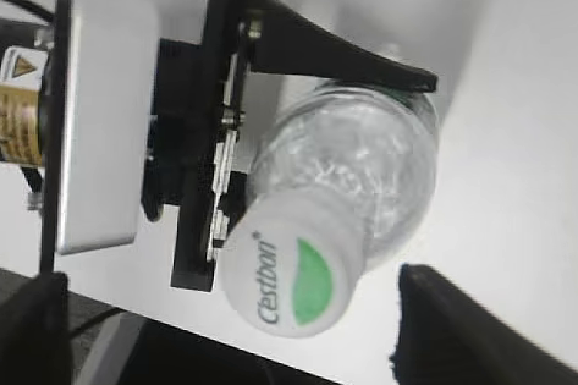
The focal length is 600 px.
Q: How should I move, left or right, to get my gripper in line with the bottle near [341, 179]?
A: Right
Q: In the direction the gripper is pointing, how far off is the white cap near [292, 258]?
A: 1.7 cm
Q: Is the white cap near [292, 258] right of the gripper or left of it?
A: Right
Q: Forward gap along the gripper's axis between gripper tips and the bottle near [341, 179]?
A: 6.1 cm
